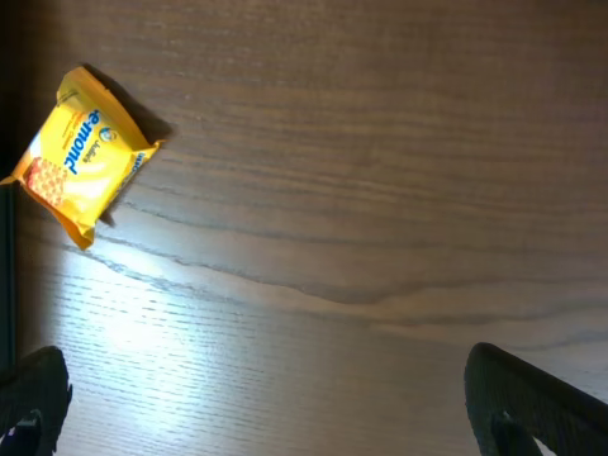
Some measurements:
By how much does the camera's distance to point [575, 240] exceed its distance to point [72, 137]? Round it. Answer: About 0.05 metres
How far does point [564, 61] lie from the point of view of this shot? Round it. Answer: About 0.22 metres
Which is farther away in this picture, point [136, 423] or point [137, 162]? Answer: Point [136, 423]
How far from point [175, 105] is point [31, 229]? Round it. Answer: About 0.12 metres
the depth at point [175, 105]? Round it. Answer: About 0.22 metres
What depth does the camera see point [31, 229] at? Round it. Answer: About 0.24 metres
